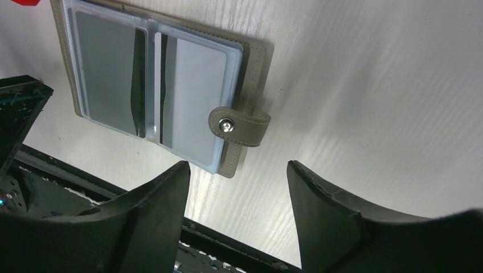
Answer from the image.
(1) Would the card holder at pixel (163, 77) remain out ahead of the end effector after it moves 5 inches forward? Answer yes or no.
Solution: No.
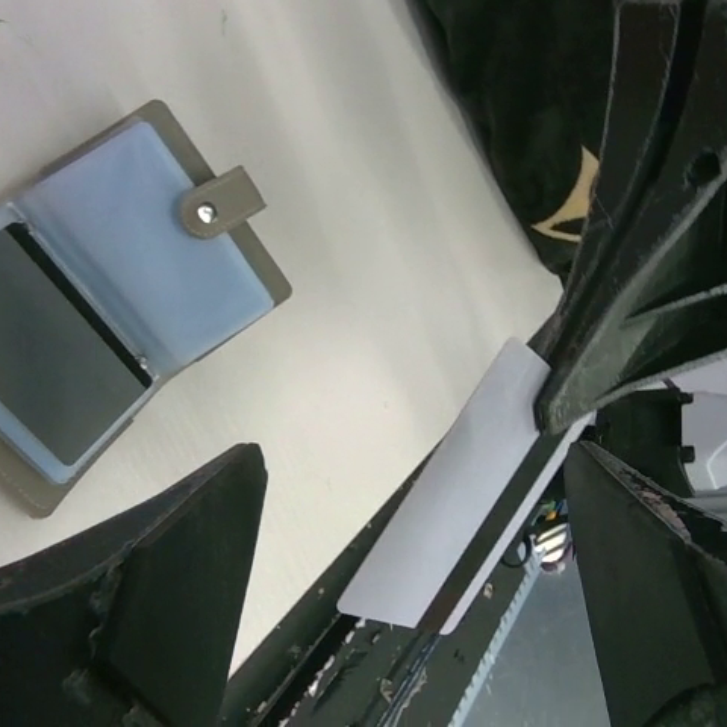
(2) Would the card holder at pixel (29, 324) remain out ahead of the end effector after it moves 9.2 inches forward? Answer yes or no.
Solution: No.
